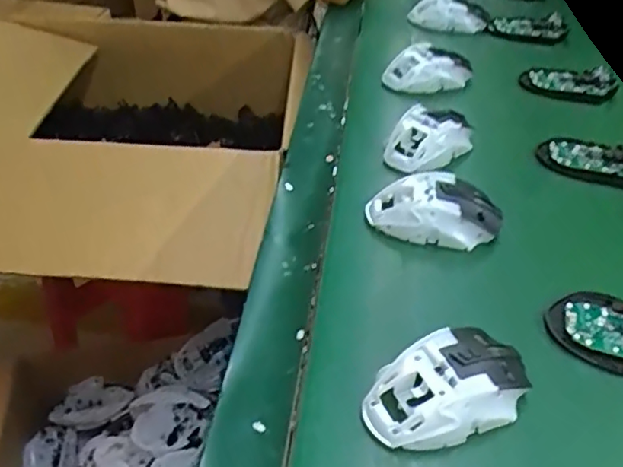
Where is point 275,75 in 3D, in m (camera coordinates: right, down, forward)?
(-0.069, -0.302, 1.144)

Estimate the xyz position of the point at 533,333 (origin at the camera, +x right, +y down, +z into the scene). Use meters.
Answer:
(0.170, 0.077, 0.458)

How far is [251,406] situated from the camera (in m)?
0.390

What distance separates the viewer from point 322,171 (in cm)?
59.2

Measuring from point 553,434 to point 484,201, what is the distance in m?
0.210

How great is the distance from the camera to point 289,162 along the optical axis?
0.599 meters

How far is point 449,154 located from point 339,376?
0.933ft

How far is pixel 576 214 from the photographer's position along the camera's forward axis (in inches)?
22.08

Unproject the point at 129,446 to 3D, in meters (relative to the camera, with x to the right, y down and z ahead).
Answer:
(-0.221, 0.258, 0.726)

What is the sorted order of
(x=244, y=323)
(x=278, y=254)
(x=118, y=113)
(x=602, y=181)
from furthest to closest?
1. (x=118, y=113)
2. (x=602, y=181)
3. (x=278, y=254)
4. (x=244, y=323)

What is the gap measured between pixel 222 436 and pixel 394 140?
0.352 m

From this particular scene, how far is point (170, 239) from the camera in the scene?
67.9 centimetres

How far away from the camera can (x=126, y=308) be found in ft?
4.156

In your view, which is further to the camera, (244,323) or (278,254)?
(278,254)

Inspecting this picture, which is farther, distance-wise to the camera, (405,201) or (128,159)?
(128,159)

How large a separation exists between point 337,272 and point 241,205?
0.652 feet

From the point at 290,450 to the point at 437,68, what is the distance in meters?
0.511

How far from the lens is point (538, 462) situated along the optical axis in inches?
15.38

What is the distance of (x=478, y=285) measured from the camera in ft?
1.635

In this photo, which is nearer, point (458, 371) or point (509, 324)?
point (458, 371)

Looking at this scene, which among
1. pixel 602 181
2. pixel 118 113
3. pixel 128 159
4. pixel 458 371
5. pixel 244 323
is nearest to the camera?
pixel 458 371

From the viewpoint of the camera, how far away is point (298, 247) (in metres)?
0.505

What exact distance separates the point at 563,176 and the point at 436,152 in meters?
0.134
